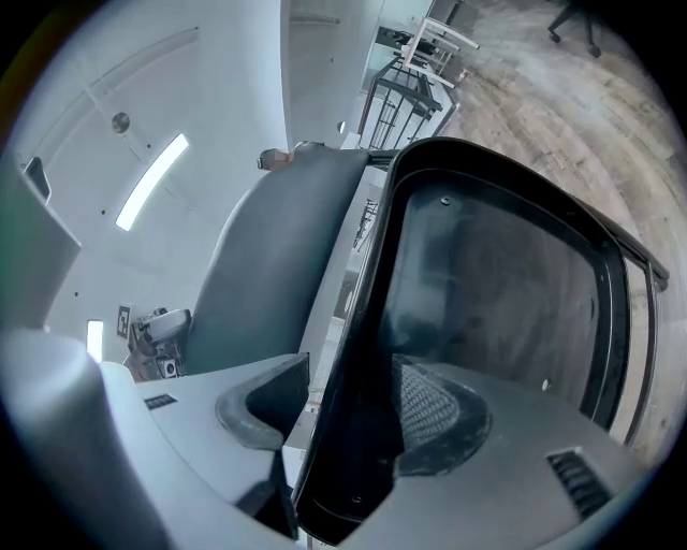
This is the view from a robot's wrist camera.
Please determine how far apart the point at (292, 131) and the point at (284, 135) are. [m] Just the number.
0.24
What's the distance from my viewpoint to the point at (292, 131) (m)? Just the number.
2.15
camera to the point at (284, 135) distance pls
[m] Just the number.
2.04
